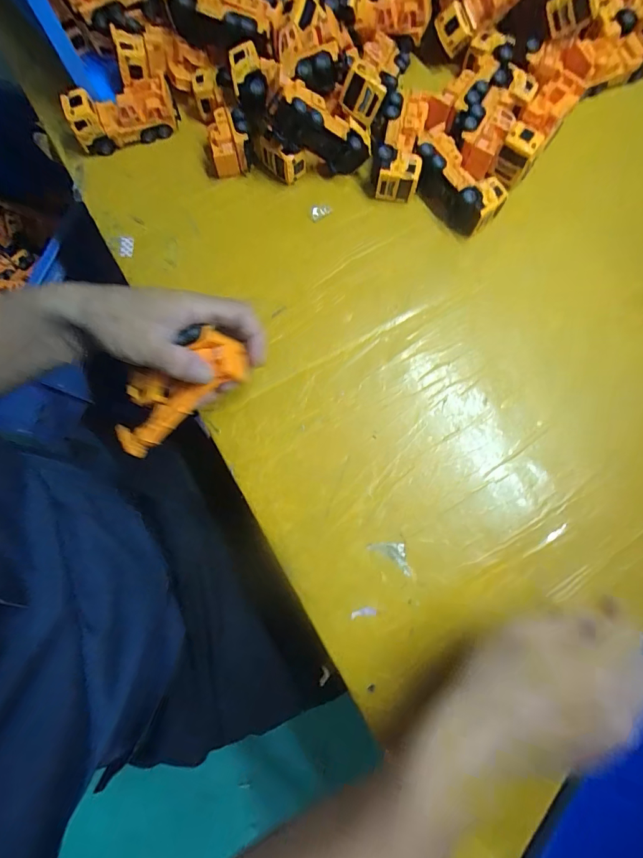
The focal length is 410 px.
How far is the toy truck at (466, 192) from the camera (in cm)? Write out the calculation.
Edge pixels: (417, 141), (498, 212)
Real size ≈ 10.7 cm
Apparent size = √((498 − 417)² + (212 − 141)²) = 108 px
Depth = focal length × real size ÷ apparent size = 410 × 10.7 ÷ 108 = 40.6 cm
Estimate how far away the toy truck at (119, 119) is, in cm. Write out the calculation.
Edge pixels: (68, 125), (172, 98)
Real size ≈ 10.9 cm
Apparent size = √((172 − 68)² + (125 − 98)²) = 107 px
Depth = focal length × real size ÷ apparent size = 410 × 10.9 ÷ 107 = 41.8 cm
